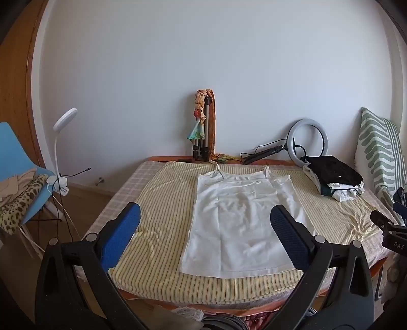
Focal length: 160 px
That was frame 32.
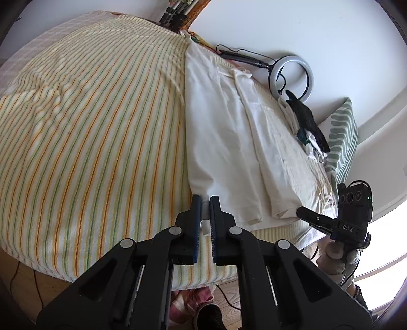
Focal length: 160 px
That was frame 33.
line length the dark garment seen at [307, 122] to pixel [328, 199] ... 29.6 centimeters
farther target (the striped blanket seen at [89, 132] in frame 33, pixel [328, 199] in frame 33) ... Pixel [328, 199] in frame 33
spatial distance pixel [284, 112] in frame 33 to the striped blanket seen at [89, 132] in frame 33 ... 60.9 centimeters
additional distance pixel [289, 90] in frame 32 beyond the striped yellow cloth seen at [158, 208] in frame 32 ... 16.4 centimeters
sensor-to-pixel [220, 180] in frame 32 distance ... 57.2 centimeters
